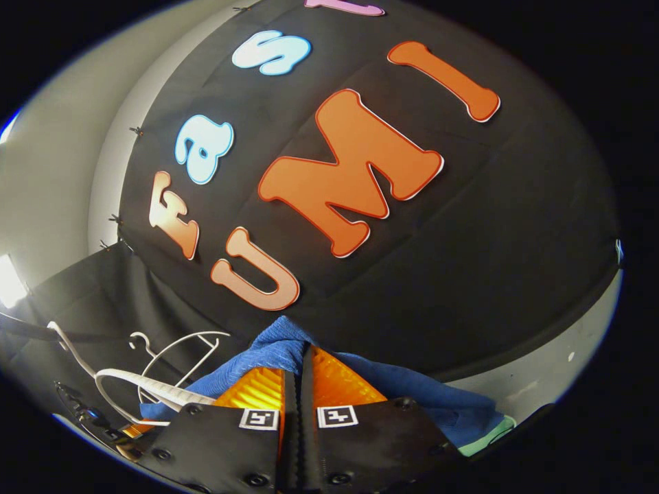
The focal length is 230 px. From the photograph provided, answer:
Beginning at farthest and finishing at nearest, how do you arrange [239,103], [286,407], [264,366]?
1. [239,103]
2. [264,366]
3. [286,407]

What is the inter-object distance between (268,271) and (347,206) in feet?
1.018

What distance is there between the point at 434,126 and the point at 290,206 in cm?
42.8

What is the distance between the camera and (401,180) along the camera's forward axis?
0.461 meters

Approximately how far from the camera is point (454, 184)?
0.438 meters

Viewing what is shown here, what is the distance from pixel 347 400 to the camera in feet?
0.247

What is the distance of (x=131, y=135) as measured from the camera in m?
0.586

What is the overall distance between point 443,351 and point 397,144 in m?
0.829

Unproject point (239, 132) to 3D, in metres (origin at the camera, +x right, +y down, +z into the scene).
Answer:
(-0.237, -0.371, 0.501)

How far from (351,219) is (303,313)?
1.240ft

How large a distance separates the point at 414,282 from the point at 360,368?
0.506 m

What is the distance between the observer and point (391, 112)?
0.403 meters

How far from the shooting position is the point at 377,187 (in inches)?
18.93

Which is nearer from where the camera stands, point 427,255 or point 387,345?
point 427,255

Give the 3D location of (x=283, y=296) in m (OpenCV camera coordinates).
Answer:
(-0.141, 0.176, 0.656)

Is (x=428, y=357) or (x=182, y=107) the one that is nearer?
(x=182, y=107)

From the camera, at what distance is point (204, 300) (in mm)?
737

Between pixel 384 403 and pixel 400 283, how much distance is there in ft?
1.821

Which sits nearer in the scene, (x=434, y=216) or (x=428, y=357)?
(x=434, y=216)

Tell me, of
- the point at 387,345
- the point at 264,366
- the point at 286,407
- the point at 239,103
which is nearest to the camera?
the point at 286,407

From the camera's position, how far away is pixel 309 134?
18.41 inches

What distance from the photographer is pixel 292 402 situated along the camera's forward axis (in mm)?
72

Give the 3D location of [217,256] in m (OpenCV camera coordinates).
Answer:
(-0.363, 0.034, 0.654)
